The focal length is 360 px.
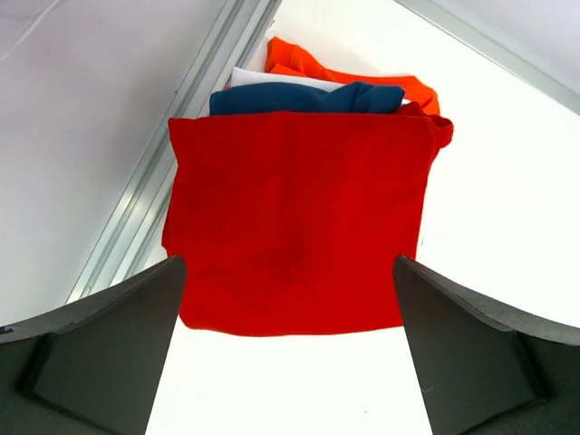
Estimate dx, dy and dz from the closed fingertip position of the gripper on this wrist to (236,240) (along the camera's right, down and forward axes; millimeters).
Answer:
(-41, -3, 130)

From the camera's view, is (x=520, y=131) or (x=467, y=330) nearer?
(x=467, y=330)

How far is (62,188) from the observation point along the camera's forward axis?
289 millimetres

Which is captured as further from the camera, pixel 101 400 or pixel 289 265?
pixel 289 265

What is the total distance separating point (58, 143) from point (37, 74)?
6.0 cm

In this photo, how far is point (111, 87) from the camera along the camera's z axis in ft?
0.939

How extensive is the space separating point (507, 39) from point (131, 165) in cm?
45.7

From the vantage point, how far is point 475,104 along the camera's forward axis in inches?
16.42

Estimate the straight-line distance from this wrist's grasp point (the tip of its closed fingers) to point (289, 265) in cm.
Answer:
13.5

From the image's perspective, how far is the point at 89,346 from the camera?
0.262ft

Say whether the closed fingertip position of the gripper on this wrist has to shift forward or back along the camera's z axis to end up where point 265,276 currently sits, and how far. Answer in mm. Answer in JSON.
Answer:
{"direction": "forward", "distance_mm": 138}

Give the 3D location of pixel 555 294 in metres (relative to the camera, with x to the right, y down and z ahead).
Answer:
(0.324, 0.087, 0.432)

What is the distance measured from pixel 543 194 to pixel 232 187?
38.4cm

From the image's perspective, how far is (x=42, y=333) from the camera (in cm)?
7.0

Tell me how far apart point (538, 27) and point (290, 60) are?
0.280m

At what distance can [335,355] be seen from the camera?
15.81 inches

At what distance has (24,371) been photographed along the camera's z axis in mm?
61

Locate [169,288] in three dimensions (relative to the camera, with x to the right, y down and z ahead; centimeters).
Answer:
(-4.5, 2.4, 13.0)

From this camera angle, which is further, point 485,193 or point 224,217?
point 485,193

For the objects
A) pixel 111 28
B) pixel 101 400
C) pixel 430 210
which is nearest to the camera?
pixel 101 400

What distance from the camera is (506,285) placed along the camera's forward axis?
0.425 meters

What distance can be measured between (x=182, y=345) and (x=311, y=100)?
0.932 feet

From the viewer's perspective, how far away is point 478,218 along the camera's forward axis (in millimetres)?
419

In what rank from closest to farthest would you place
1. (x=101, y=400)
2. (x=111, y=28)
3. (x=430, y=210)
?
1. (x=101, y=400)
2. (x=111, y=28)
3. (x=430, y=210)

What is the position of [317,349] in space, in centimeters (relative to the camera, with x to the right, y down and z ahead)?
(2.9, 14.2, 39.9)

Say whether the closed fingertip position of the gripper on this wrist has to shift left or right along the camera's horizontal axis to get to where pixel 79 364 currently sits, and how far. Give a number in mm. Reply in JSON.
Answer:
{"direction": "left", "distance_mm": 45}
